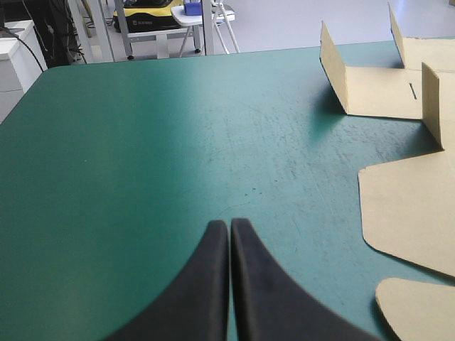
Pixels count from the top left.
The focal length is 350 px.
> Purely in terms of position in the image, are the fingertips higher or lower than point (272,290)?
higher
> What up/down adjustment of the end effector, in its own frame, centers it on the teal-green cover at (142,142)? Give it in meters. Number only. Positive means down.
+0.091
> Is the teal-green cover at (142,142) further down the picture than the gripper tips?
no
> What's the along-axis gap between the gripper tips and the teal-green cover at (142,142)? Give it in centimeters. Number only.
37.2
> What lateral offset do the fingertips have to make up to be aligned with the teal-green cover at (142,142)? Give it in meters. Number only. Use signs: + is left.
+0.115
